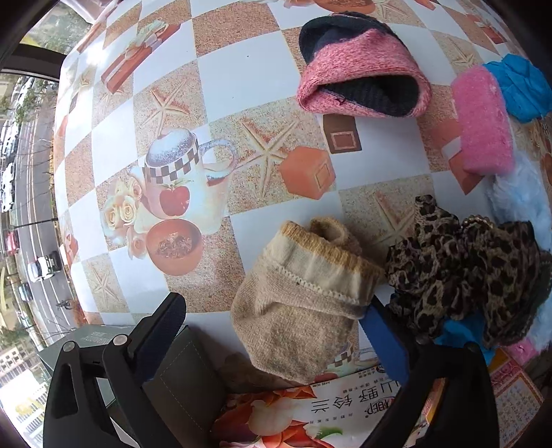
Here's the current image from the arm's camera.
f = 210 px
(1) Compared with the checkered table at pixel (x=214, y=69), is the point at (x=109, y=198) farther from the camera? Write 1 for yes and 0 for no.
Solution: 1
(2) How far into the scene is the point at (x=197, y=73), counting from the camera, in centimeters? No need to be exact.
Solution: The camera is 11 cm from the point at (x=197, y=73).
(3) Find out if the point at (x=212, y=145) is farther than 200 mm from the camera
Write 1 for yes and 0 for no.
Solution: 0
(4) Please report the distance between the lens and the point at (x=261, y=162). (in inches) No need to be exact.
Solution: It's 4 in away.
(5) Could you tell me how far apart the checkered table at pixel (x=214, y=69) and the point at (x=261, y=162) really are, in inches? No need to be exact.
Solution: Best guess: 3 in.
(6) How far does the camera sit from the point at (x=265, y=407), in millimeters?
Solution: About 139 mm from the camera.
